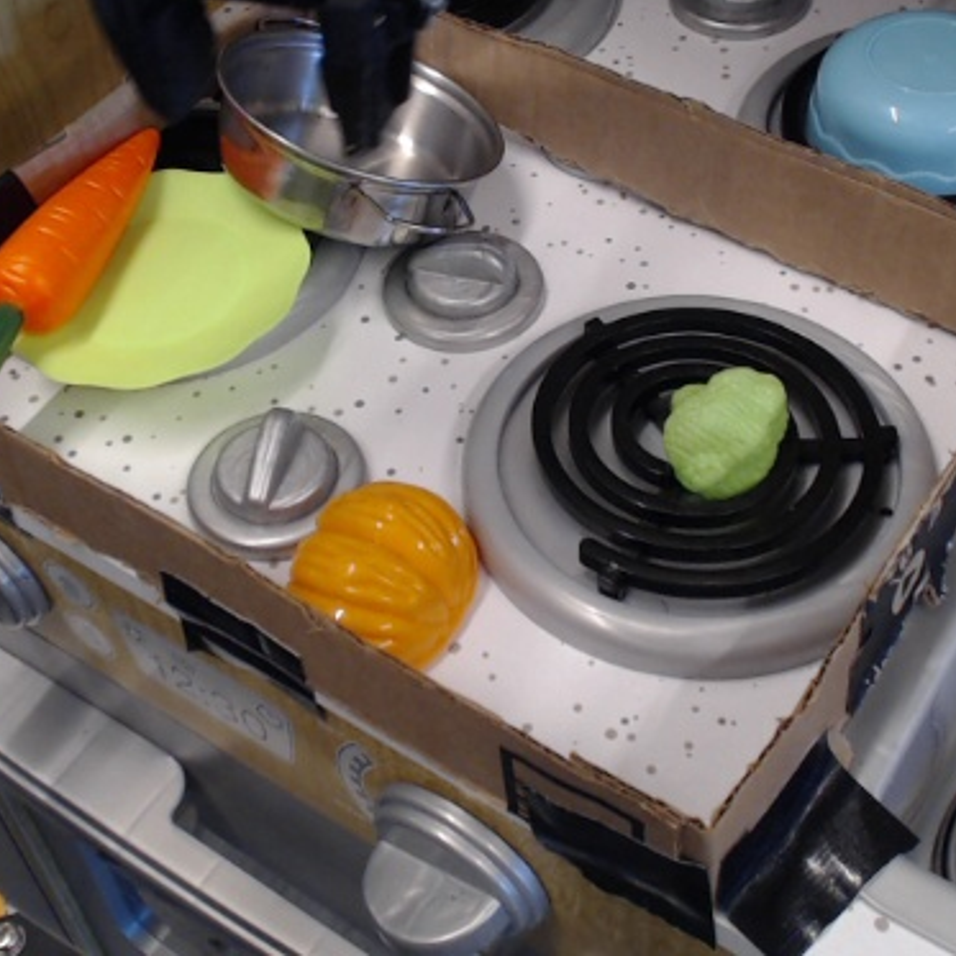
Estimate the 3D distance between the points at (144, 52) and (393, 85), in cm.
6.3
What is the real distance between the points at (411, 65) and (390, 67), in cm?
0.5
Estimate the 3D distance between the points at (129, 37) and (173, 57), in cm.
1.7
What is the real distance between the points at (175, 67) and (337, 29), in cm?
6.5
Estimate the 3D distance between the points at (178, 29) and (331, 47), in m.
0.06
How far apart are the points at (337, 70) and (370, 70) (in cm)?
0.9
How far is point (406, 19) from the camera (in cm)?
36.7
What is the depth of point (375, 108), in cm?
38.2
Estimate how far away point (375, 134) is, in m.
0.39
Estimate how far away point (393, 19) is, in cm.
36.8
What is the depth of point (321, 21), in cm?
36.4
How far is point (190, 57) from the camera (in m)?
0.41
